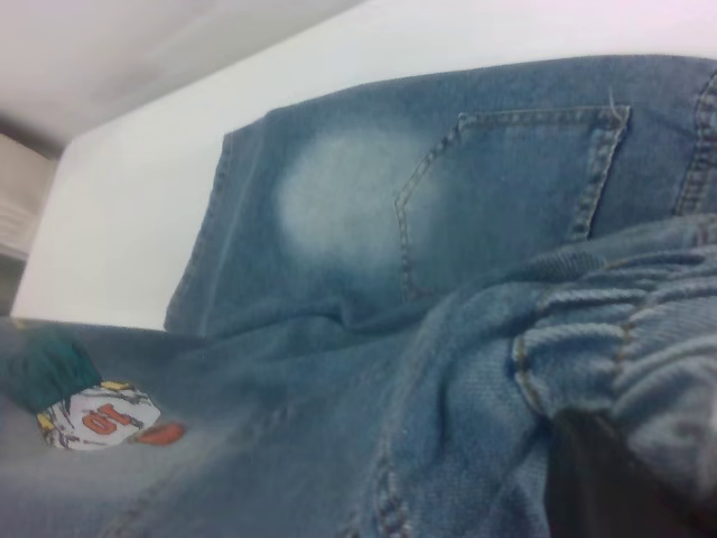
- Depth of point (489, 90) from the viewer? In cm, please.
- Approx. 40.7 centimetres.
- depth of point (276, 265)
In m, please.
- Approx. 0.490 metres.
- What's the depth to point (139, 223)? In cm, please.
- Approx. 71.6 centimetres.
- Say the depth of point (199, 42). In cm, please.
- Approx. 74.7 centimetres.
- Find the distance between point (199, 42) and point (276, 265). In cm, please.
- Approx. 37.3 centimetres.
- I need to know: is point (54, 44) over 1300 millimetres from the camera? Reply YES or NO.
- NO.
